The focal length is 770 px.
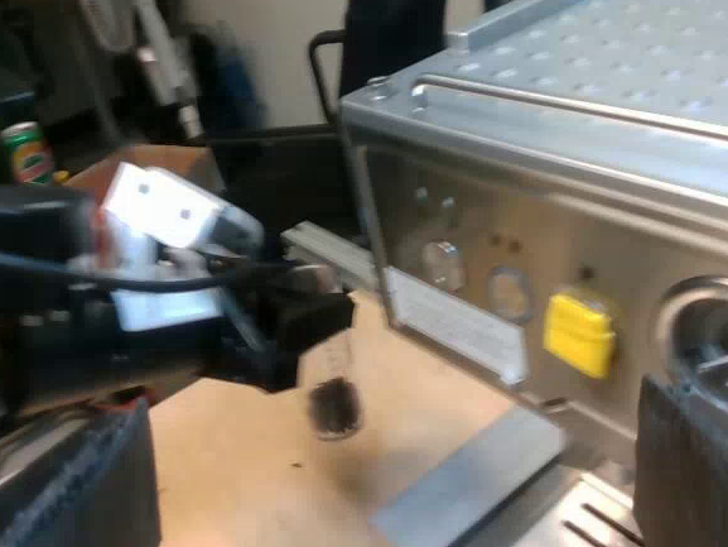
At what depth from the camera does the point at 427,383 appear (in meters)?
0.624

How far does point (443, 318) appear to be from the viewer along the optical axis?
273mm

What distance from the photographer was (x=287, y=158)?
4.275 feet

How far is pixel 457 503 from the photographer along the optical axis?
1.483ft

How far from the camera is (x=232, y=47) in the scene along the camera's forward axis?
2364mm

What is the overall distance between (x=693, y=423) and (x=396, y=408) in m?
0.526

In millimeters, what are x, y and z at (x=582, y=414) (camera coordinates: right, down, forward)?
(66, 43, 231)

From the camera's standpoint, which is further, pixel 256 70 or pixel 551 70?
pixel 256 70

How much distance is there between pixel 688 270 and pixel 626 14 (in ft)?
0.463

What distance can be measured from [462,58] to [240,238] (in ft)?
0.670

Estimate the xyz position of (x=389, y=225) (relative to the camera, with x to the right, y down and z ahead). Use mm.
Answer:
(9, -17, 272)

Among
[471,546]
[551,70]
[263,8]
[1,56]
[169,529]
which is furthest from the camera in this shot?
[1,56]

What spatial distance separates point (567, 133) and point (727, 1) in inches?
4.51

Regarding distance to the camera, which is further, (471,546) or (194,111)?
(194,111)

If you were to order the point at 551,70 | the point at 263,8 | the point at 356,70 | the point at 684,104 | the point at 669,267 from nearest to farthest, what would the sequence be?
the point at 669,267 → the point at 684,104 → the point at 551,70 → the point at 356,70 → the point at 263,8

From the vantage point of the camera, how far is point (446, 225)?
9.52 inches

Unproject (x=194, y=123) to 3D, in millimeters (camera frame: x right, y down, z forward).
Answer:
(-497, -443, 2304)

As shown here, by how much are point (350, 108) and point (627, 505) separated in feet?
0.938

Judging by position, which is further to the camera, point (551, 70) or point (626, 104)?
point (551, 70)

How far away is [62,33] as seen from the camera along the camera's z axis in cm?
282.2

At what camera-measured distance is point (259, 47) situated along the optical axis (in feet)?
7.343

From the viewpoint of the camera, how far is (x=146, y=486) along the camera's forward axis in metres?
0.099

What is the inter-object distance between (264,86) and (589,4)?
2116 millimetres
